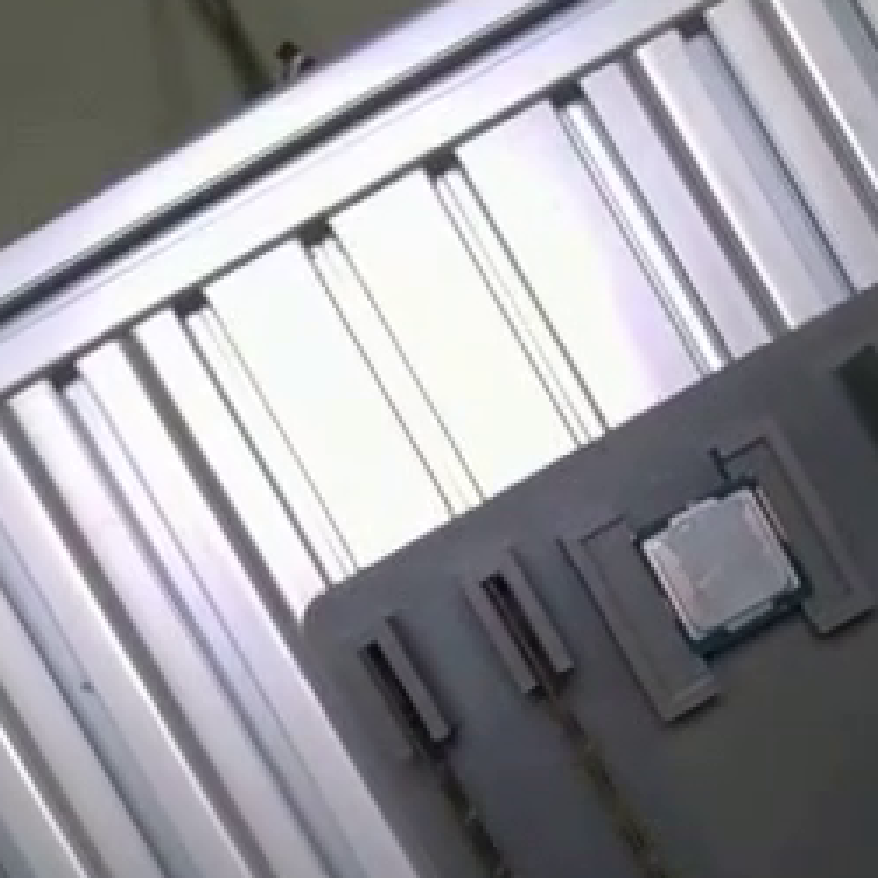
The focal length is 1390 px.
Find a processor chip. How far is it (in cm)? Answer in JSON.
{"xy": [715, 554], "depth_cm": 36.1}
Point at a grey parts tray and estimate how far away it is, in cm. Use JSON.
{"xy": [662, 746], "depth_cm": 37.2}
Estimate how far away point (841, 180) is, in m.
0.378
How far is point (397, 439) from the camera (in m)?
0.378
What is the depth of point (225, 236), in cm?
37.7
